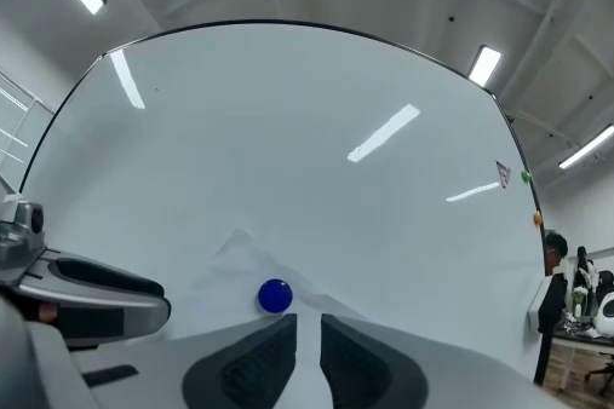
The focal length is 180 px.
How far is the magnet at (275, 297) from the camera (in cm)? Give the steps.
Actual size ≈ 3.2 cm
Opposite edges: (256, 297), (292, 297)
Size in the image = 292 - 256 = 36 px
Distance from the camera = focal length × actual size / size in the image = 180 × 3.2 / 36 = 16.0 cm
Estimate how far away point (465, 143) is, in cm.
24.1
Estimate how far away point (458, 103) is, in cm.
27.5
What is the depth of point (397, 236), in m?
0.19
